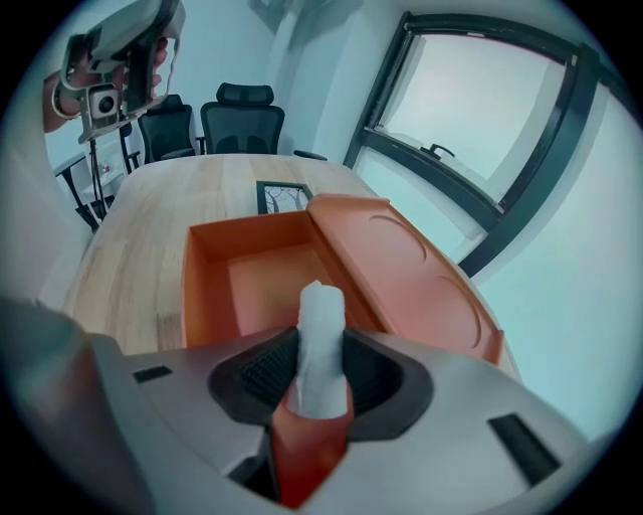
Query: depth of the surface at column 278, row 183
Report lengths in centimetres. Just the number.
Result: 30.7
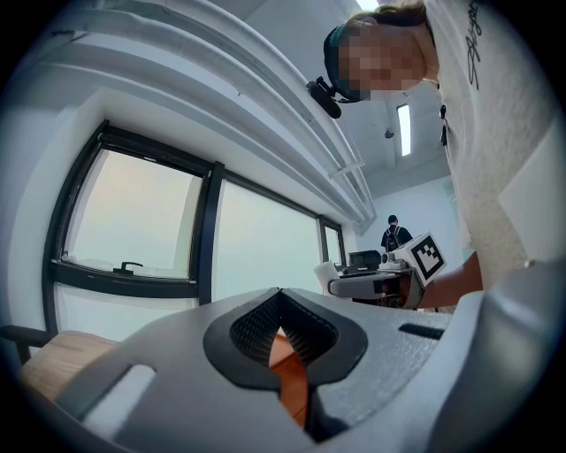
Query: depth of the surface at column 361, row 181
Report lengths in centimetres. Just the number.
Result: 161.9
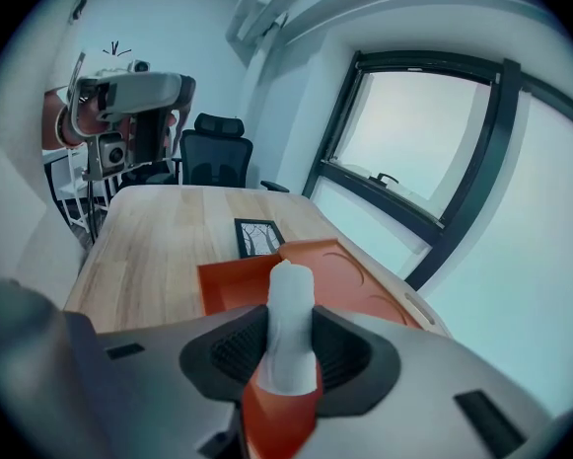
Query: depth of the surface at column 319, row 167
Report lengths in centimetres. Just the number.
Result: 105.6
